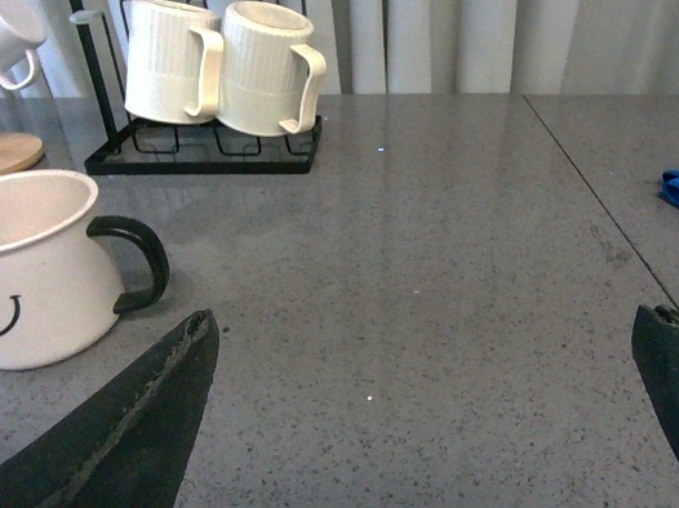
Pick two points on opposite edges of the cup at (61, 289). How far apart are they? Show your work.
Physical size ≈ 11.2 cm
Opposite edges: (61, 170), (61, 359)
Apparent size = 359 − 170 = 189 px
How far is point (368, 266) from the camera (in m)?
0.377
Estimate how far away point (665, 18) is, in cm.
69.1
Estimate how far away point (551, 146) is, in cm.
55.9
